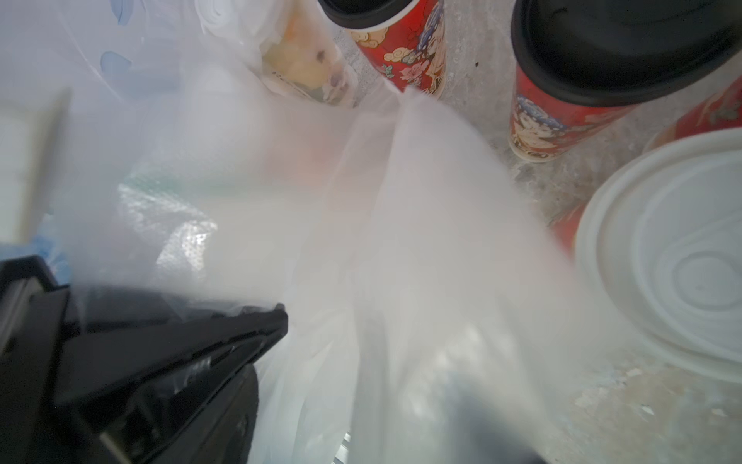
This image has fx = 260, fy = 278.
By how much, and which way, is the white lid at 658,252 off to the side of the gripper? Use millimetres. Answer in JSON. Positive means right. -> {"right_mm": 117}
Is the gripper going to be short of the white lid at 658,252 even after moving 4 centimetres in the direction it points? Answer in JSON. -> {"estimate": false}
